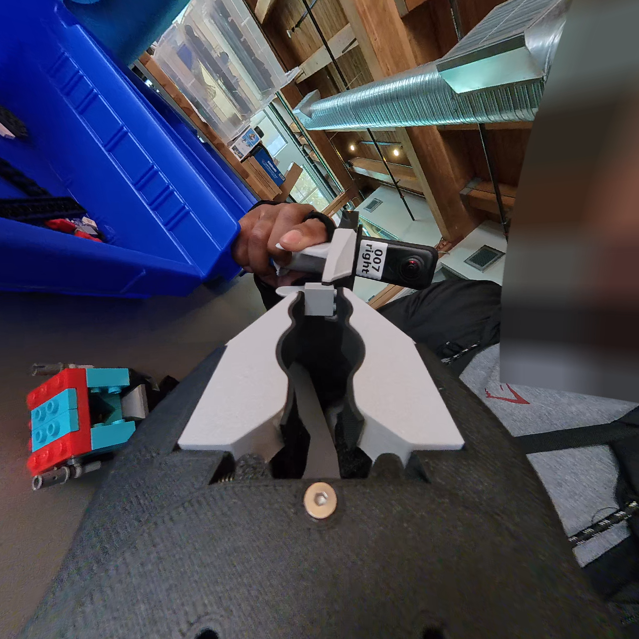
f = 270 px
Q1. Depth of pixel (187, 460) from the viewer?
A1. 61 millimetres

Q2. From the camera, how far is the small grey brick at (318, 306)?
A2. 143 millimetres

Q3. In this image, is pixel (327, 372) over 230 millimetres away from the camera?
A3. Yes

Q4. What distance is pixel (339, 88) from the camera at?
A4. 4870 millimetres

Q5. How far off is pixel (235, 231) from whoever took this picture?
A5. 226 millimetres

